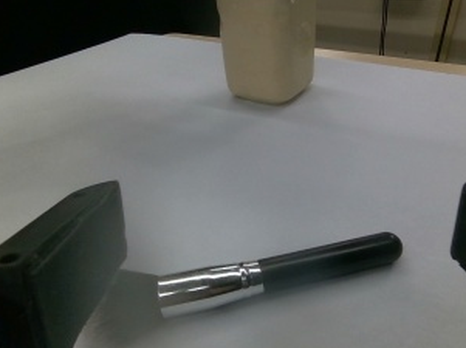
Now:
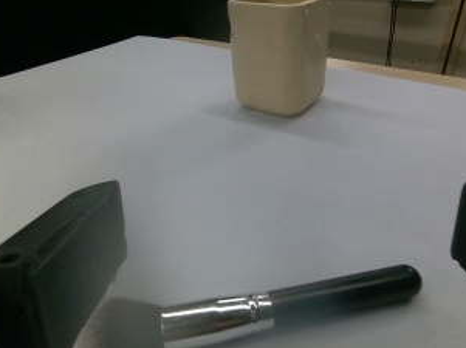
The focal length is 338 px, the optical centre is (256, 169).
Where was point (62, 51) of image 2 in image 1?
[57, 53]
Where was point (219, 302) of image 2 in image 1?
[211, 270]
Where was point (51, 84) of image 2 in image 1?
[48, 82]
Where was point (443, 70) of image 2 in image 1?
[436, 58]
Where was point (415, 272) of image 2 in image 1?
[397, 239]
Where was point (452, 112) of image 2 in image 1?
[438, 94]
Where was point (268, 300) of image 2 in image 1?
[258, 268]
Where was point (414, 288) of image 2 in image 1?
[395, 253]
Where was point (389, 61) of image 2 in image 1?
[382, 51]
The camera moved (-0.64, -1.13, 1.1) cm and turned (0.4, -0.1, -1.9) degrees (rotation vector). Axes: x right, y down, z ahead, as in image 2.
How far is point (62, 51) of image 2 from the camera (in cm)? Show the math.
In image 1: (57, 53)
Lens distortion: small
With the camera's turn undone = (57, 53) rotated by (-0.4, 0.1, 1.9) degrees = (62, 49)
Disparity in y = 49 - 51 = -2 px, too small to triangulate
Depth ≈ 117.5 cm
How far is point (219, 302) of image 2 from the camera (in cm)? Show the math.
In image 1: (211, 270)
Lens distortion: small
With the camera's turn undone = (211, 270) rotated by (-0.4, 0.1, 1.9) degrees = (208, 271)
Disparity in y = 271 - 302 = -31 px
Pixels from centre = 271 - 169 = 102 px
Depth = (focal length * move down - pixels from centre * move ahead) / disparity = (338 * (-1.13) - 102 * 1.1) / (-31) = (-381.94 - 112.2) / (-31) = -494.14 / (-31) = 15.9 cm
